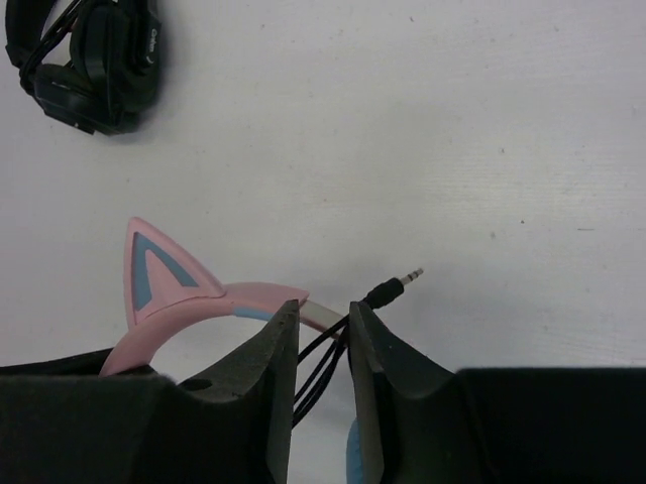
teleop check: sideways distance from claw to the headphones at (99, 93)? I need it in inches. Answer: left 7.6 in
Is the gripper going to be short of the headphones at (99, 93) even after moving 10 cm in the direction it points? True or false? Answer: true
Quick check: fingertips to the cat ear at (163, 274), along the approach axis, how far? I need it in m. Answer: 0.019 m
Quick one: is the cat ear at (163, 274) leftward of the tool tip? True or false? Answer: true
